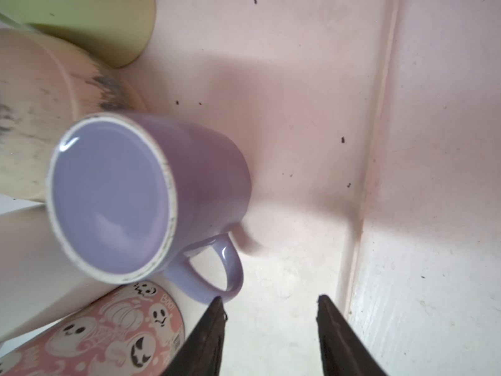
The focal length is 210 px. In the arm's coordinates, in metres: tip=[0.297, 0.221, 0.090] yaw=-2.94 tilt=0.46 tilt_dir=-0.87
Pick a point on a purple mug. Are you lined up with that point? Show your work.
Purple mug: pixel (148, 182)
Spot straight below the gripper: (286, 247)
Offset right in the picture ≈ -0.050 m
Offset up in the picture ≈ 0.052 m
Picture right, in the arm's axes = (cos(yaw), sin(yaw)) = (cos(-2.94), sin(-2.94)) = (-0.980, -0.200)
Picture up, in the arm's axes = (-sin(yaw), cos(yaw)) = (0.200, -0.980)
Move = offset right * picture right + offset up * picture up = -0.050 * (-0.980, -0.200) + 0.052 * (0.200, -0.980) = (0.059, -0.041) m
Target = tip + move = (0.297, 0.221) + (0.059, -0.041) = (0.356, 0.180) m
Length of the move = sqrt(0.059^2 + (-0.041)^2) = 0.072 m
Lined up (within 0.02 m)? 0.072 >= 0.02, so no
